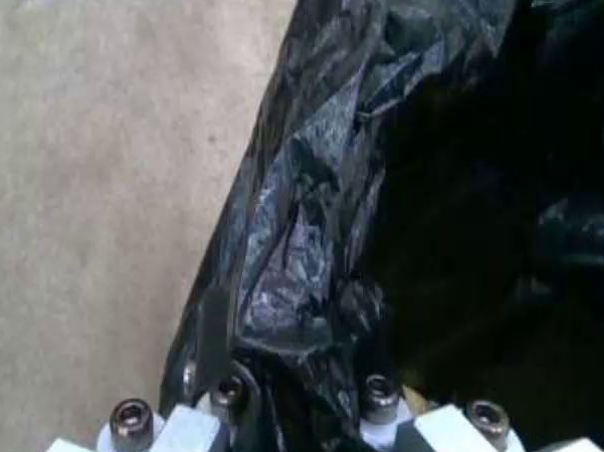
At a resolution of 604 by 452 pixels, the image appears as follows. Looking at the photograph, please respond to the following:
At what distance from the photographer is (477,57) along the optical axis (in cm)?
14.7

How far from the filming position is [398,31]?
0.447ft

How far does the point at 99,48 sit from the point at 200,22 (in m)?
0.118

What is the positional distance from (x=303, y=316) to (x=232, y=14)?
1.731 feet

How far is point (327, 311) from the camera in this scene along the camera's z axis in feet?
0.348

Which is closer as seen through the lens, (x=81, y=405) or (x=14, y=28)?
(x=81, y=405)

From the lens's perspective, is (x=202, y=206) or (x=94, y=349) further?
(x=202, y=206)

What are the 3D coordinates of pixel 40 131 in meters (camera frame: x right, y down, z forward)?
(-0.249, -0.069, 0.446)

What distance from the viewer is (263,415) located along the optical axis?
97mm

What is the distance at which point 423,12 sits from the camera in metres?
0.141

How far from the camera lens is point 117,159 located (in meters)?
0.464

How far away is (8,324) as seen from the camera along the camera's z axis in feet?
1.229

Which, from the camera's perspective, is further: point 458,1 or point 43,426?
point 43,426

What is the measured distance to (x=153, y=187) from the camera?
467 millimetres

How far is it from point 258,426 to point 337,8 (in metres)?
0.085

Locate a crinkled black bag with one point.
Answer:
(372,185)

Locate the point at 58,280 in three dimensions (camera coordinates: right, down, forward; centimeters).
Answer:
(-21.1, 3.5, 40.2)

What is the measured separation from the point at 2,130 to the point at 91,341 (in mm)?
178
